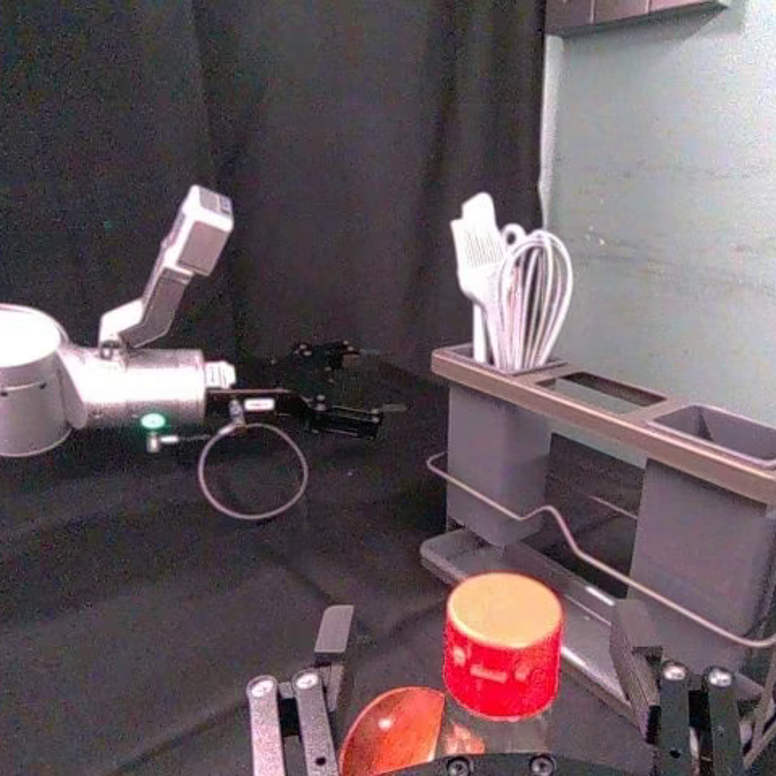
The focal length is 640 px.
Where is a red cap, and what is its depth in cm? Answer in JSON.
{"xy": [503, 623], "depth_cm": 15.1}
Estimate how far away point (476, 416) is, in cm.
40.4
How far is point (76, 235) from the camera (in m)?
0.766
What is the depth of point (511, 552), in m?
0.460
